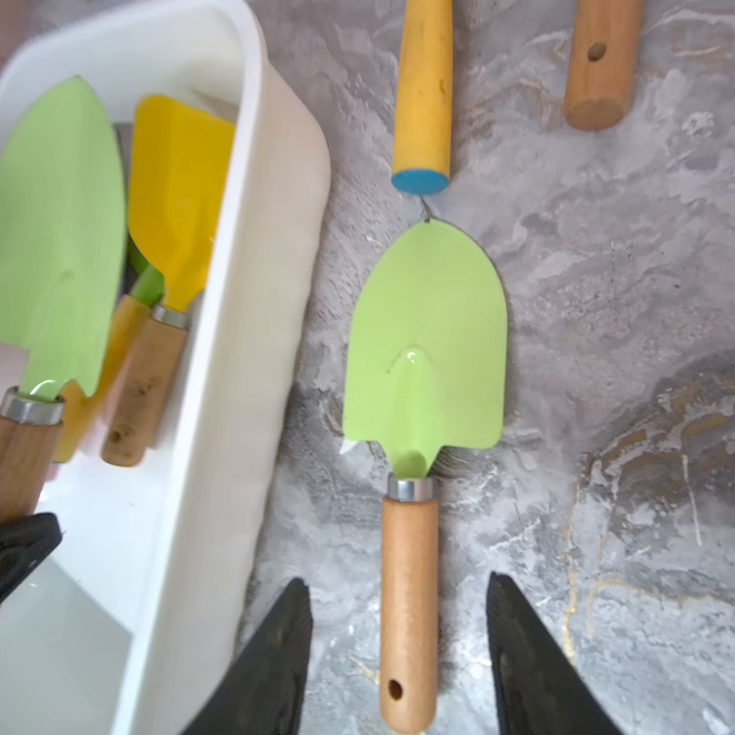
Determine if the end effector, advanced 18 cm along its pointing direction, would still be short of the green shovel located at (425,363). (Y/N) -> N.
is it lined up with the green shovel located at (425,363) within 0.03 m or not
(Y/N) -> Y.
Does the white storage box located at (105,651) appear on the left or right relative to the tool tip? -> Left.
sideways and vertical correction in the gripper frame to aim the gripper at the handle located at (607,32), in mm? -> Right 68 mm, up 120 mm.
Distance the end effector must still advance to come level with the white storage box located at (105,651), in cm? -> 9 cm.
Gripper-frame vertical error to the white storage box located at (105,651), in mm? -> Down 169 mm.
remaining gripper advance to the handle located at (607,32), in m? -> 0.11 m.
